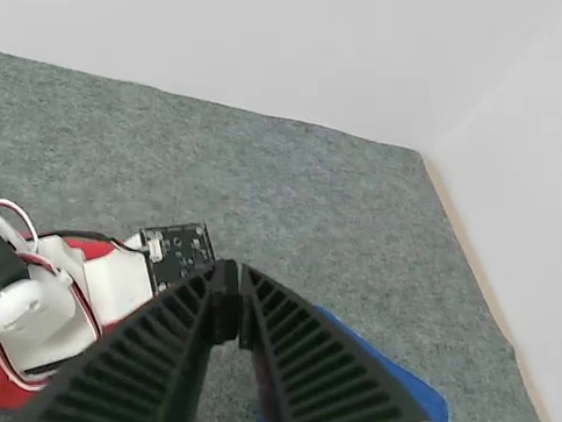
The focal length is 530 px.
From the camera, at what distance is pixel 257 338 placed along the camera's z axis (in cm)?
11.2

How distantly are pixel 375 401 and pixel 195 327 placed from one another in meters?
0.039

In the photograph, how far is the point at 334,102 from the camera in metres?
0.659

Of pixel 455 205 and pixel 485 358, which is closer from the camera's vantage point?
pixel 485 358

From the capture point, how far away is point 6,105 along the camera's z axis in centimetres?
49.9

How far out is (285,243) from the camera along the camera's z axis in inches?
20.82

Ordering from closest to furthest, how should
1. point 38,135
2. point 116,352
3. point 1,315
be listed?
point 116,352
point 1,315
point 38,135

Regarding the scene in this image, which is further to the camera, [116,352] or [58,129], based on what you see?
[58,129]

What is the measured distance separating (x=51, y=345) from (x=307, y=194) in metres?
0.354

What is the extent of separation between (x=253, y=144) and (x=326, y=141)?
0.108 metres

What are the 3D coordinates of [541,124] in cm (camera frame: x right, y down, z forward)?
(29.1, -9.7, 60.1)

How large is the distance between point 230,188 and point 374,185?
19.4 centimetres

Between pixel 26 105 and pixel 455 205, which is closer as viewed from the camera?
pixel 26 105

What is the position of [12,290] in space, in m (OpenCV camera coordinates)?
(-0.123, 0.036, 0.239)

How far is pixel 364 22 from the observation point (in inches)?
22.66

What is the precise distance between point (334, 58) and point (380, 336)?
313mm

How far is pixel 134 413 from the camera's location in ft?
0.282

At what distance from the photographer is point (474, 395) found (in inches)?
20.06

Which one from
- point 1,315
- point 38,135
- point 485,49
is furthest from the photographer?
point 485,49

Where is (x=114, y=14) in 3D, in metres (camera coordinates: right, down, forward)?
(-0.172, -0.202, 0.528)

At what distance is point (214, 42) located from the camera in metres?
0.571

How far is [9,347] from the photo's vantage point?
0.870 ft

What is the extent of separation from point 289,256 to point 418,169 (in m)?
0.274
